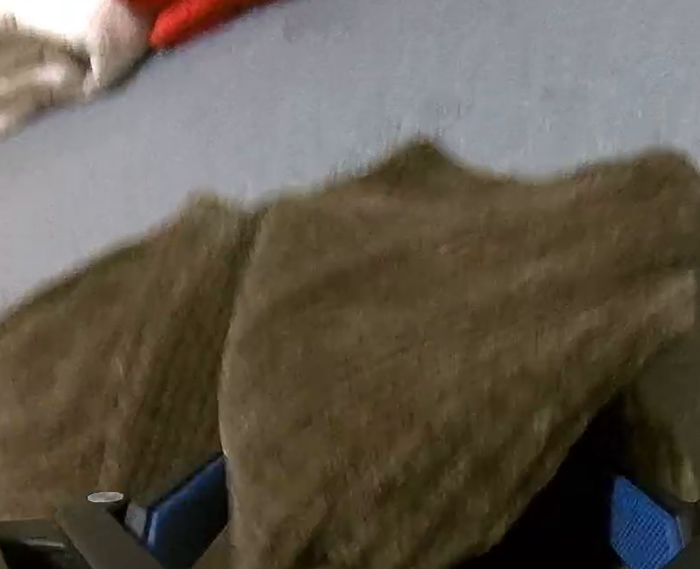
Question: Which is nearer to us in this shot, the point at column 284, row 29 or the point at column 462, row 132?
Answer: The closer one is the point at column 462, row 132.

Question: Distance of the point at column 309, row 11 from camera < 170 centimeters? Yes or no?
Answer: yes

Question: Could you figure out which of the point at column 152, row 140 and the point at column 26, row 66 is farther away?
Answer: Looks like the point at column 26, row 66.

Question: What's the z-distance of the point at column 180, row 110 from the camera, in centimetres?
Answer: Depth: 65.8 centimeters.

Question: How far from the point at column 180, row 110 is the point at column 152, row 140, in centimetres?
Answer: About 4.7 centimeters, straight-line.

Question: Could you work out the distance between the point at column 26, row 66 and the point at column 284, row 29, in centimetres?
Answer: About 52.2 centimeters.

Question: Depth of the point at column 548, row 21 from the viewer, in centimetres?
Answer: 42.8 centimeters or so.

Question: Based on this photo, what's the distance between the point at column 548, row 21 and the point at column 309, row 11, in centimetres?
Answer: Roughly 34.7 centimeters.

